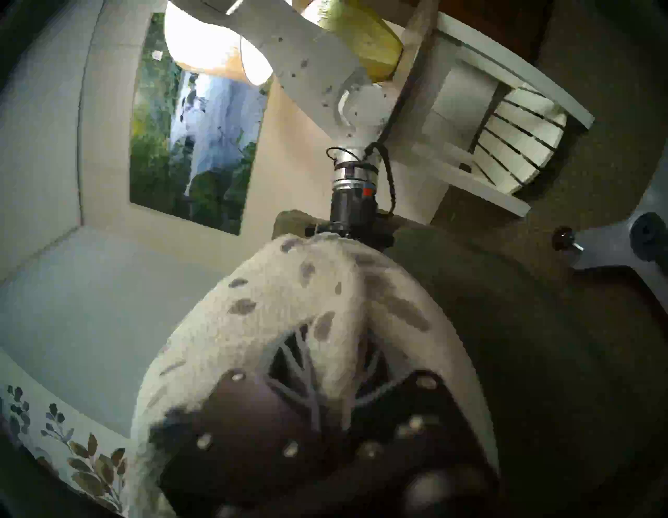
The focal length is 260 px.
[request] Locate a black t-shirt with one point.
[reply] I don't see a black t-shirt.
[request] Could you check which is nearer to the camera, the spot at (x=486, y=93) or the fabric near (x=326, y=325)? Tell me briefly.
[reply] Closer: the fabric near (x=326, y=325)
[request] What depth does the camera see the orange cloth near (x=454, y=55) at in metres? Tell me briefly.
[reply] This photo doesn't show any orange cloth.
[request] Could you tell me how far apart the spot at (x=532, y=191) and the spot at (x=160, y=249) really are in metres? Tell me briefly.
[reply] Best guess: 2.172 metres.
